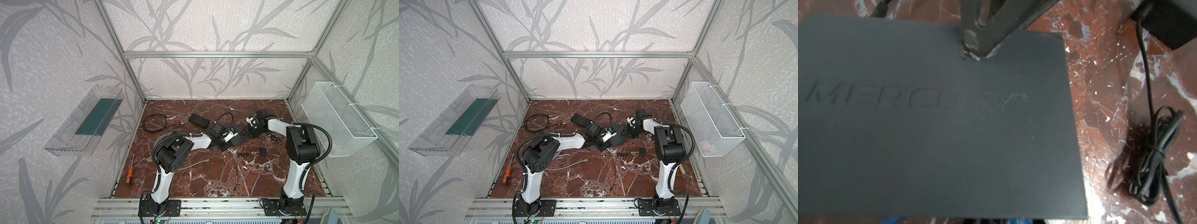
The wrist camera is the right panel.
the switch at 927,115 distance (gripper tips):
68 mm
